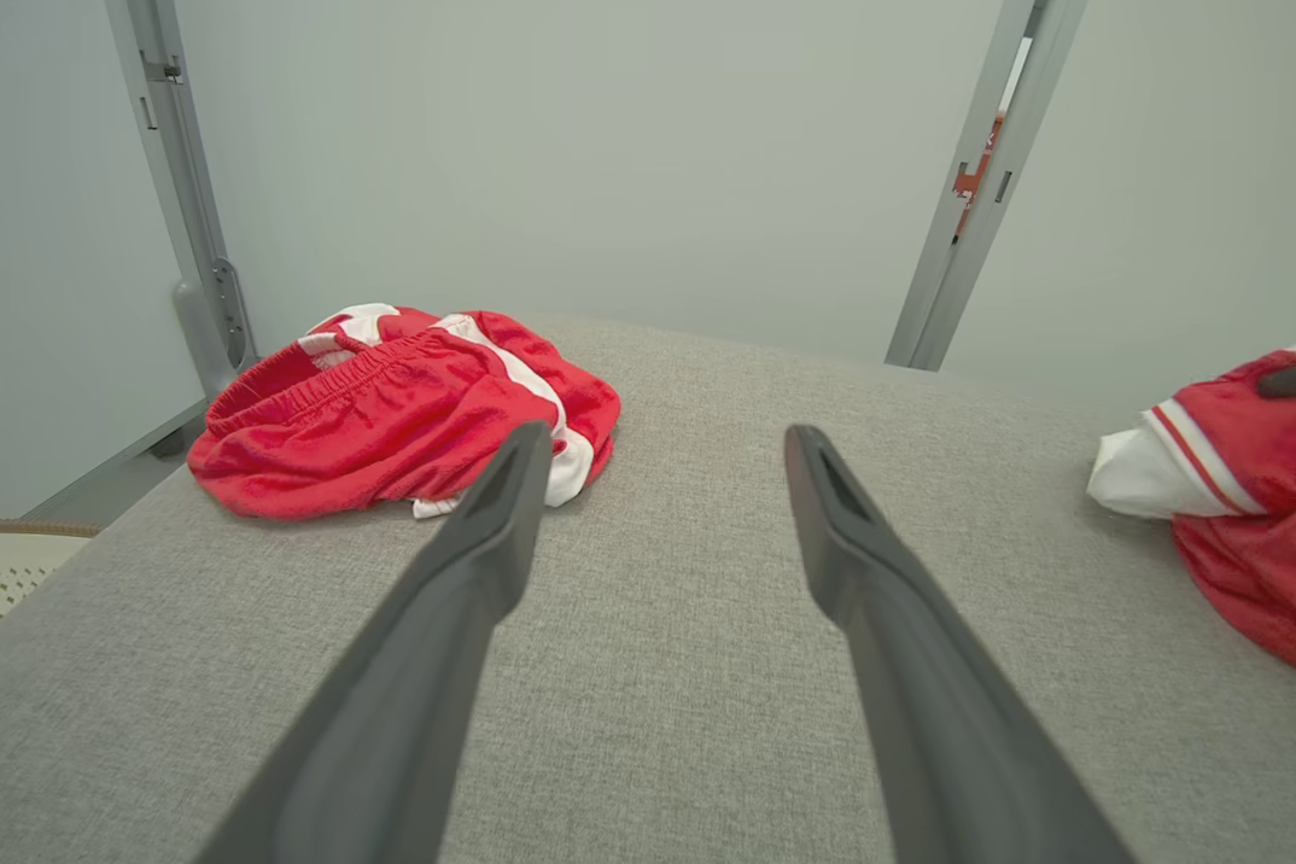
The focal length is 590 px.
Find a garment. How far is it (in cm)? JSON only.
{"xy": [367, 419], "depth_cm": 29.6}
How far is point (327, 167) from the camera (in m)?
0.772
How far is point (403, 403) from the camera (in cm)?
29.6
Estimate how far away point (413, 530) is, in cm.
26.9
